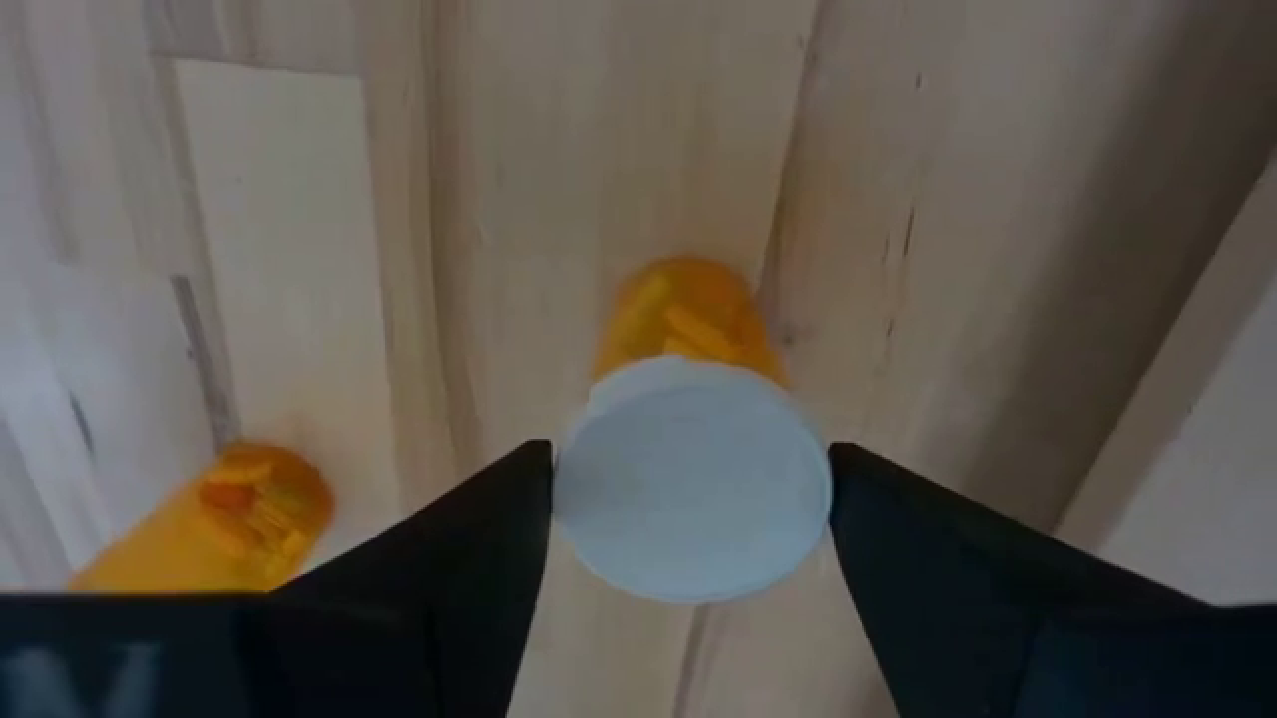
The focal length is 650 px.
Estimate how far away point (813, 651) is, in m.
0.215
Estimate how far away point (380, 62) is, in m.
0.137
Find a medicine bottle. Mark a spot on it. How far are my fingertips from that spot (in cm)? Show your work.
Where the fingertips would meet: pixel (702, 477), depth ≈ 11.0 cm
Medicine bottle: pixel (689, 475), depth ≈ 10.1 cm
Ahead = object depth - fingertip depth = 10.1 - 11.0 = -0.9 cm
Right of the fingertips ≈ -0.3 cm
Down from the fingertips ≈ -0.2 cm
Straight-line distance = sqrt(ahead^2 + right^2 + down^2) = sqrt((-0.9)^2 + (-0.3)^2 + (-0.2)^2) = 1.0 cm
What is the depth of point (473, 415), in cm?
17.7
